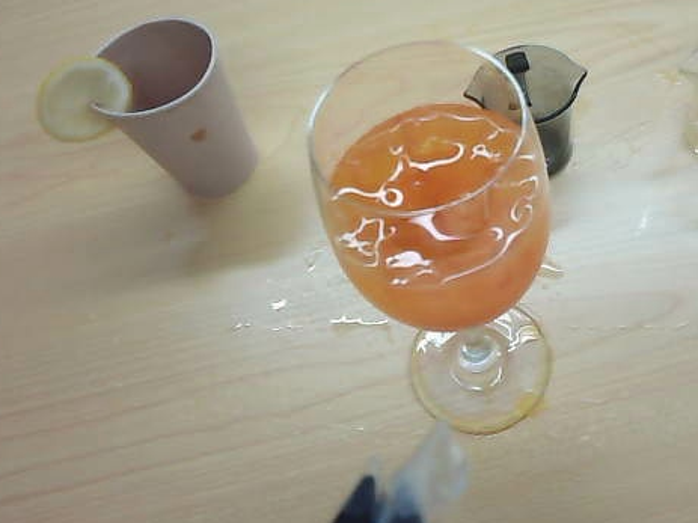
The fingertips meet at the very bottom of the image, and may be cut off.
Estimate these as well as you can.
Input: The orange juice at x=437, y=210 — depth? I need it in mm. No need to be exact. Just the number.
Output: 195
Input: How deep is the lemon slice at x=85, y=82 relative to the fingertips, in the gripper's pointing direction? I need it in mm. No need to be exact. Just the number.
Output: 289
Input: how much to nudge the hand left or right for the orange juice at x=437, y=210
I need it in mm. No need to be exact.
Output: 5 right
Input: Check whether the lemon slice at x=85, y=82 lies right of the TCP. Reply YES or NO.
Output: NO
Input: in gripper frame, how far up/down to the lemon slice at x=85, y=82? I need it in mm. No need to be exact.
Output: 28 down
